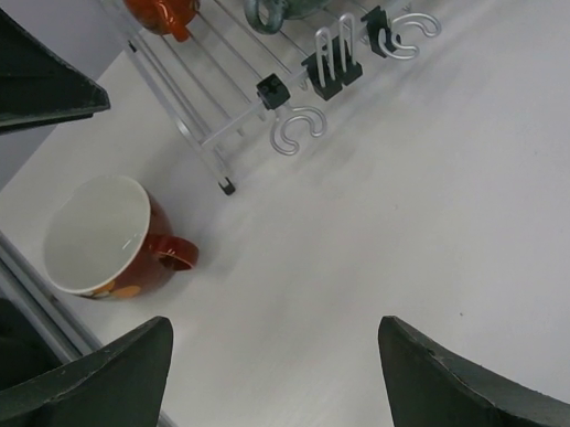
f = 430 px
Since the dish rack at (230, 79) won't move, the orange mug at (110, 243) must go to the right in the image to meet it.
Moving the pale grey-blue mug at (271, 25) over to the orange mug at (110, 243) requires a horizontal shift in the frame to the left.
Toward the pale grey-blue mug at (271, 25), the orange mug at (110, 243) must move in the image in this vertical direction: up.
